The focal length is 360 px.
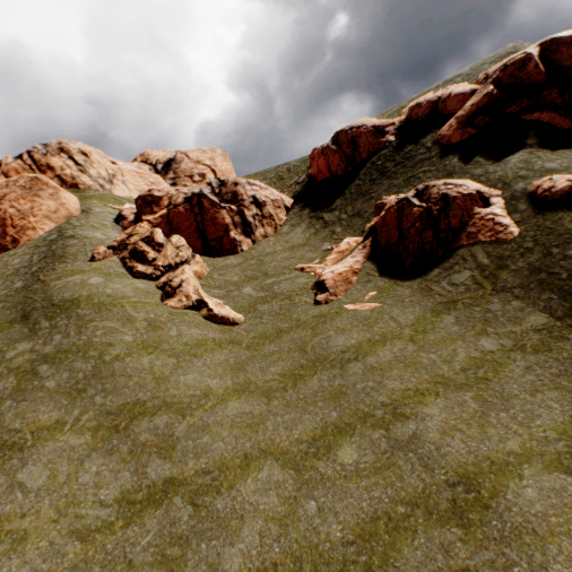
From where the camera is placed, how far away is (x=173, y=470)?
35.9 feet

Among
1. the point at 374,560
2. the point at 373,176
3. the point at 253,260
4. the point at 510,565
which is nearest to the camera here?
the point at 510,565

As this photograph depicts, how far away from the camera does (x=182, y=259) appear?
22237 mm

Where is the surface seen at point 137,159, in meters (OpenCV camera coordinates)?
(-25.03, -21.14, 60.38)

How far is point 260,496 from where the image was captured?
995cm

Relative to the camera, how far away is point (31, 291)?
18971 millimetres

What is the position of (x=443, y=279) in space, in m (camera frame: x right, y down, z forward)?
(7.08, -0.28, 16.59)

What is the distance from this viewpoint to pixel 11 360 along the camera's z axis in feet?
49.2

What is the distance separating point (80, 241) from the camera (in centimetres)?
2445

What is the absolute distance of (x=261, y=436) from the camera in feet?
38.5

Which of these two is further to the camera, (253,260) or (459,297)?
(253,260)

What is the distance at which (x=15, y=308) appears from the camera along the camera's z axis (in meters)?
18.1

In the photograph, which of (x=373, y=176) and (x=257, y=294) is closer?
(x=257, y=294)

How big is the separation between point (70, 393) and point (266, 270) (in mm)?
12928

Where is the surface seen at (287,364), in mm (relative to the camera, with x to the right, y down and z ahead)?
(47, 3216, 14740)

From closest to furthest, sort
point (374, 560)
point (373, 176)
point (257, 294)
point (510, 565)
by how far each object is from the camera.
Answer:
point (510, 565) → point (374, 560) → point (257, 294) → point (373, 176)

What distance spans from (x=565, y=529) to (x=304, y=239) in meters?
20.7

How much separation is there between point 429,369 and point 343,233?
1335 cm

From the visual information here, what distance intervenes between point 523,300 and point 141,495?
48.7ft

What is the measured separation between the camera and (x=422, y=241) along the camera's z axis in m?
18.1

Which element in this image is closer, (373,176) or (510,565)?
(510,565)

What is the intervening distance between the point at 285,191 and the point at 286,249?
12174mm

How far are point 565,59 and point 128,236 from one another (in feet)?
91.0
